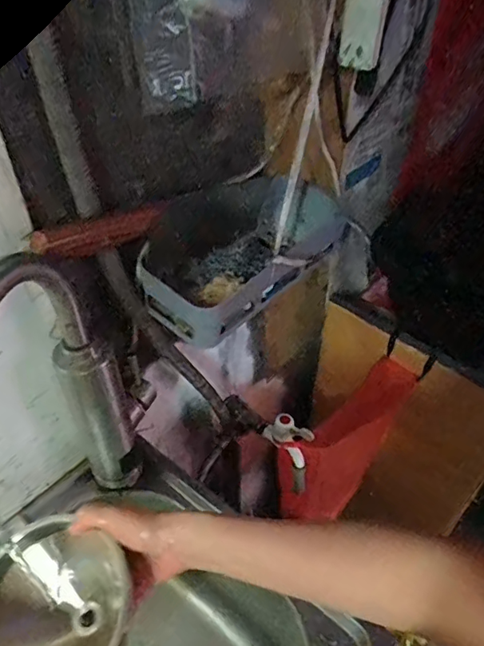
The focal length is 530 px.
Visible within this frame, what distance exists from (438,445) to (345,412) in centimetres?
16.1

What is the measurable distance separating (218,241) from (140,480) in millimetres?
286

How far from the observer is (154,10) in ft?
1.266

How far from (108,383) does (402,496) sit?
590mm

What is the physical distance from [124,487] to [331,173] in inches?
18.07

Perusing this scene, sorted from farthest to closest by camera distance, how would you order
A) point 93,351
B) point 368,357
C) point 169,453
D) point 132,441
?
point 368,357
point 169,453
point 132,441
point 93,351

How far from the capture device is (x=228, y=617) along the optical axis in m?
0.641

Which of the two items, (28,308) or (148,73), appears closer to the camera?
(148,73)

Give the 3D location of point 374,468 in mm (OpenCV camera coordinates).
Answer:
(228, 252, 900)

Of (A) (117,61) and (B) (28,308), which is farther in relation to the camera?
(B) (28,308)

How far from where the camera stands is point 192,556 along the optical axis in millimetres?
429

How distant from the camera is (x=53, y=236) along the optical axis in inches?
17.62

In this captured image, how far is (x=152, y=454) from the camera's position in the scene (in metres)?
0.628

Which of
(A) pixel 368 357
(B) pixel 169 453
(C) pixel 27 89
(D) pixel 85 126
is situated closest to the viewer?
(C) pixel 27 89

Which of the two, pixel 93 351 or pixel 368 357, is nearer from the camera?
pixel 93 351

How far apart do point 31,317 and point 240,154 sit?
268 millimetres

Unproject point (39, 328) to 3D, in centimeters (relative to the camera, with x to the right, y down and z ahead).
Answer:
(-18.3, 0.6, 48.7)

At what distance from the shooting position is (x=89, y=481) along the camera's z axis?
598mm

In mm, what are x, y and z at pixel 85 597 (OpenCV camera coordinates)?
(-143, 250, 474)

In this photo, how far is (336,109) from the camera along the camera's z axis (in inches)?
24.20

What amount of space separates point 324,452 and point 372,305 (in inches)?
10.80

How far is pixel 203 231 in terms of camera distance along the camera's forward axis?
0.582 m

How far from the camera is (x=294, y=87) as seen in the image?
1.877 feet
